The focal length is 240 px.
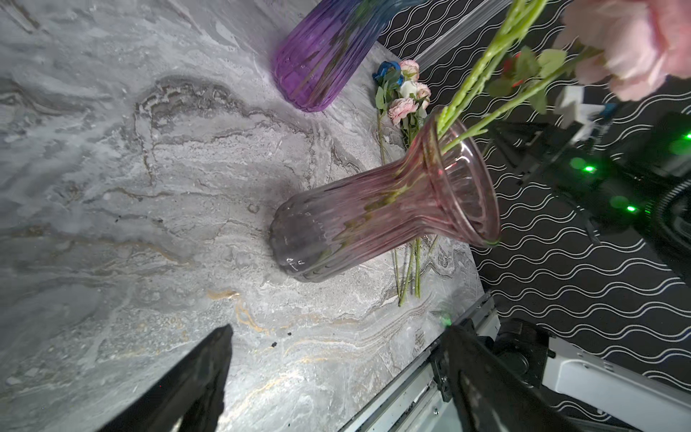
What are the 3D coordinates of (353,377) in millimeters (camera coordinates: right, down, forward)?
(16, 203, 302)

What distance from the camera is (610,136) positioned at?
520mm

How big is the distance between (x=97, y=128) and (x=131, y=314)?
0.150m

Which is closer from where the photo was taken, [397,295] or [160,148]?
[160,148]

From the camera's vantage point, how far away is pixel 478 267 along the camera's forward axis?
0.711 meters

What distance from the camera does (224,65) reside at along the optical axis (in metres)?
0.316

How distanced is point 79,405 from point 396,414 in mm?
331

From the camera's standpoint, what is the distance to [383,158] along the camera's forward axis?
513 millimetres

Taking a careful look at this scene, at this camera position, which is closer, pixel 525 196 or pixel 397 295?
pixel 397 295

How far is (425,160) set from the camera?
146 mm

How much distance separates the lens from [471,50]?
2.445ft

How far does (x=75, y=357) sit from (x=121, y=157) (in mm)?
145

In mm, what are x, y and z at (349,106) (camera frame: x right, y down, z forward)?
(19, -186, 489)

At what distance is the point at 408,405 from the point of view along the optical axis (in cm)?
34.6

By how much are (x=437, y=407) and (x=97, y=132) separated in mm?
539

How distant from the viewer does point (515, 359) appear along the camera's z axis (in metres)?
0.380

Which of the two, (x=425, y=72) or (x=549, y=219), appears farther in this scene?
(x=425, y=72)
